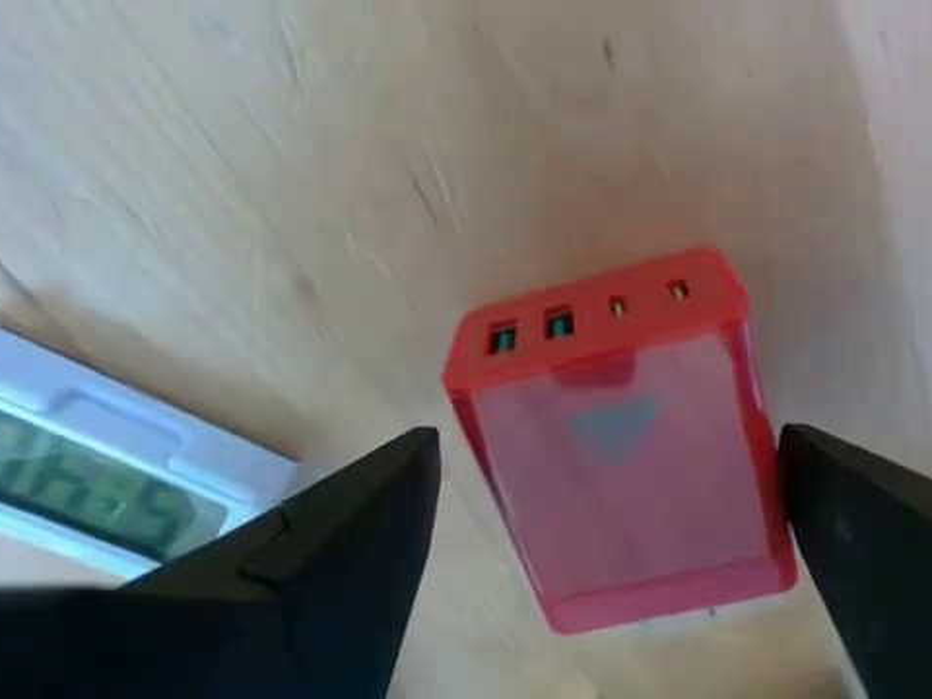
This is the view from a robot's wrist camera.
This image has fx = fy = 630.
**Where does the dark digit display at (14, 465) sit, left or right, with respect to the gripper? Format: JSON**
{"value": "left"}

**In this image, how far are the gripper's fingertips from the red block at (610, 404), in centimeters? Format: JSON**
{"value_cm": 2.2}

